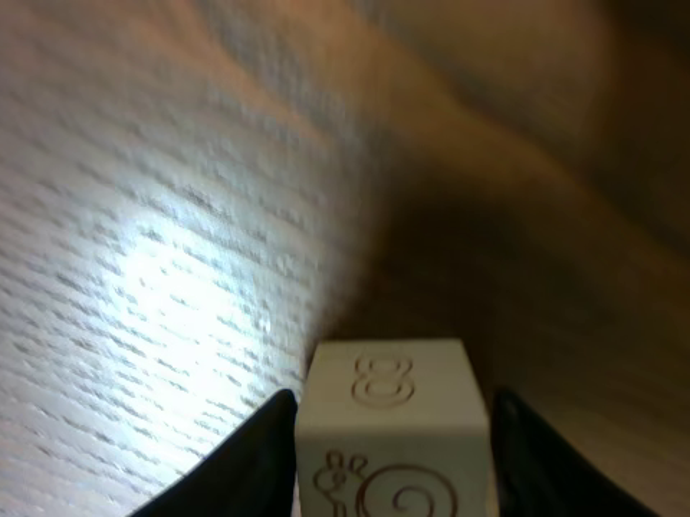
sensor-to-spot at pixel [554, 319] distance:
10 cm
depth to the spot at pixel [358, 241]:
9 cm
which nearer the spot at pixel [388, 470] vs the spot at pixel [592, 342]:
the spot at pixel [388, 470]
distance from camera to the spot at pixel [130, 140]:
9 cm
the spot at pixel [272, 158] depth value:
9 cm
